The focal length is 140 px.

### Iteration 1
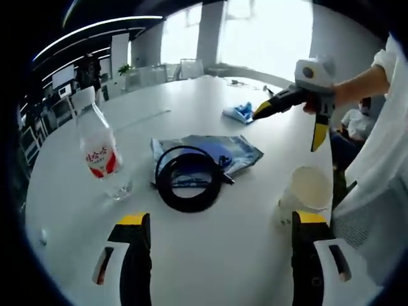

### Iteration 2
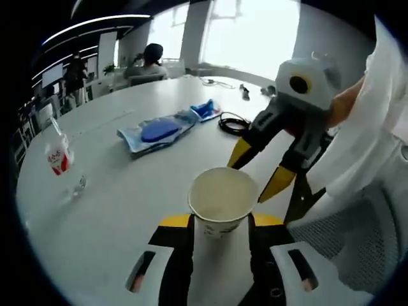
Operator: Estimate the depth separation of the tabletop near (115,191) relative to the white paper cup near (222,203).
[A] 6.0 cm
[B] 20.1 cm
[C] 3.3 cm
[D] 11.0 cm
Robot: C
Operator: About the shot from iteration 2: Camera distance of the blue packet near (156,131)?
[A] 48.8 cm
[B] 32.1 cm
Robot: B
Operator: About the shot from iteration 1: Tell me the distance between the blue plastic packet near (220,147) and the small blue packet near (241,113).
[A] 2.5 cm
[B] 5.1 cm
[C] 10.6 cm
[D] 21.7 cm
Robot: D
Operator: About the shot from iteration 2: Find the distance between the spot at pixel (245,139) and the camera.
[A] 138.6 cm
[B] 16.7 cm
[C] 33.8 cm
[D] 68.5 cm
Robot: B
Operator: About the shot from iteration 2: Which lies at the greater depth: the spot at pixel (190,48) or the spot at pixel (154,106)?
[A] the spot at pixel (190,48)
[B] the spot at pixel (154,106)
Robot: A
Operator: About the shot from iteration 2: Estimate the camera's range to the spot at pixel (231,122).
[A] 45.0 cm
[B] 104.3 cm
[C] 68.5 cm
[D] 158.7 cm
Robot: A
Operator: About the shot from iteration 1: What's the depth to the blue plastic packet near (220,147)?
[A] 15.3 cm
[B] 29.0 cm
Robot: B
